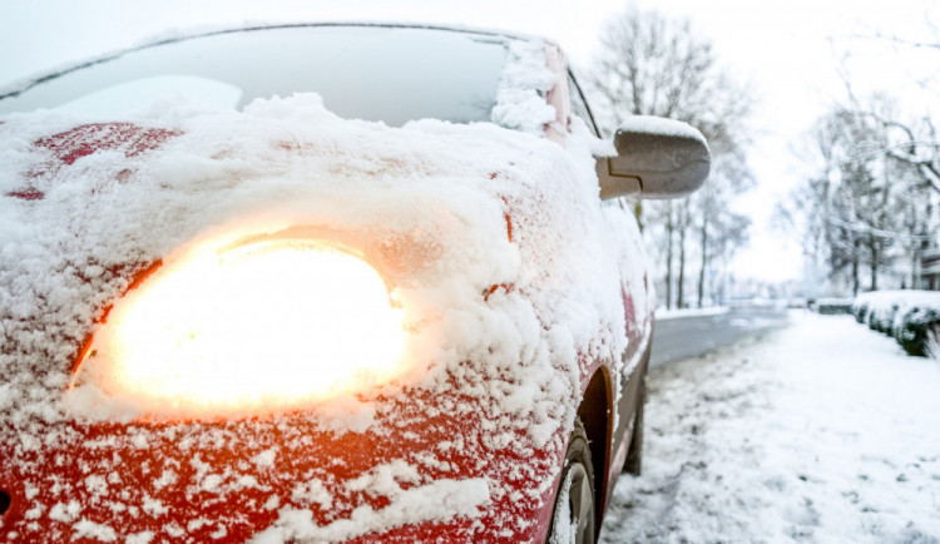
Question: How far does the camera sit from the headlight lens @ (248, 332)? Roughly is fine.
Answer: Looks like 38 in.

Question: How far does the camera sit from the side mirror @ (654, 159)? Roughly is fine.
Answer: Looks like 52 in.

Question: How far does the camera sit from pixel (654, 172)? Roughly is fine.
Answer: Looks like 52 in.

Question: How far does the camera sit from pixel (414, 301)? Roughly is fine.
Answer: Looks like 39 in.

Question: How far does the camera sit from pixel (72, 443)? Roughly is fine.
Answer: Looks like 37 in.

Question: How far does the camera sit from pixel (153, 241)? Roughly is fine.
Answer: Looks like 39 in.

